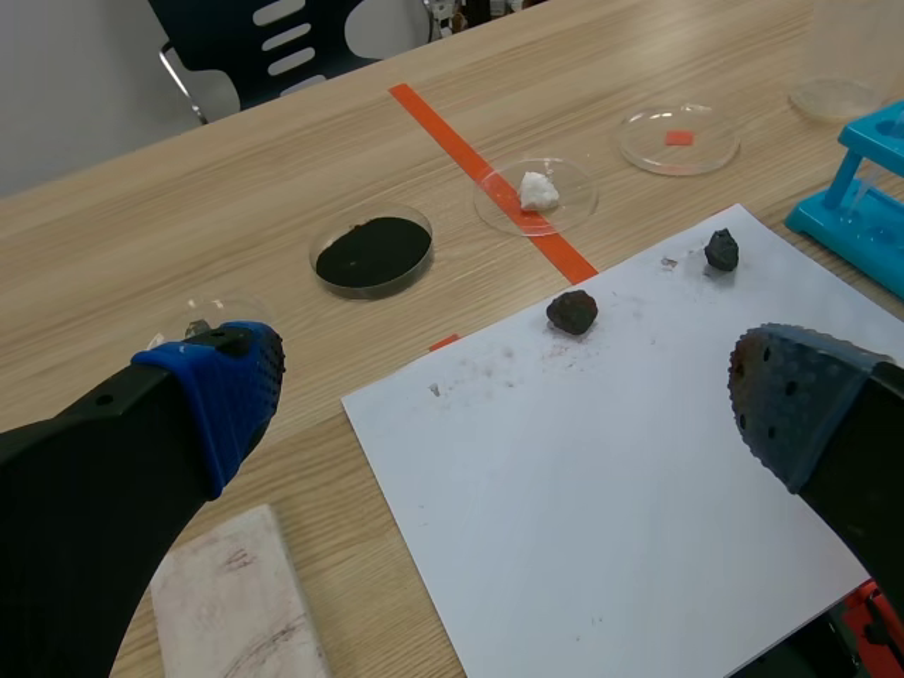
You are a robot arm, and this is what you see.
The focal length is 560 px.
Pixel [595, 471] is 0.0 centimetres above the table.
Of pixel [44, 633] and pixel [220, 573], pixel [44, 633] is higher.
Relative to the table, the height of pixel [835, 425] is 18.9 centimetres.
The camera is 26.7 centimetres above the table.
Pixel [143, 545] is 19.4 centimetres above the table.
